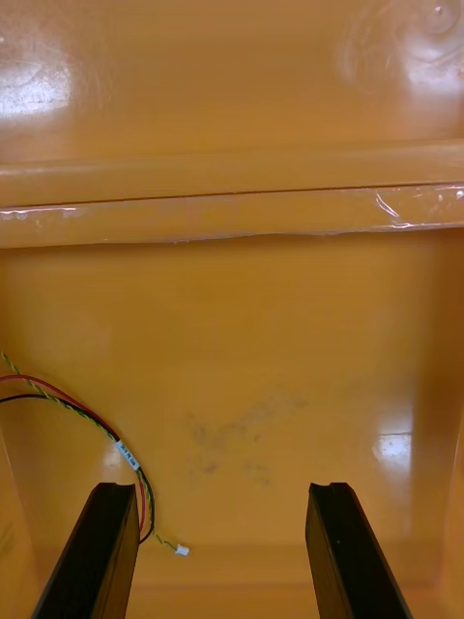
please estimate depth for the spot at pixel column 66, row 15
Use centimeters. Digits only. 17.9
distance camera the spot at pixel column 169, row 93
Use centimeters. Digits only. 18.9
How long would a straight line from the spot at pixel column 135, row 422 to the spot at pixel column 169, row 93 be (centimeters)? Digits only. 19.1
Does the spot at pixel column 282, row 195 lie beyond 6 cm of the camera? Yes
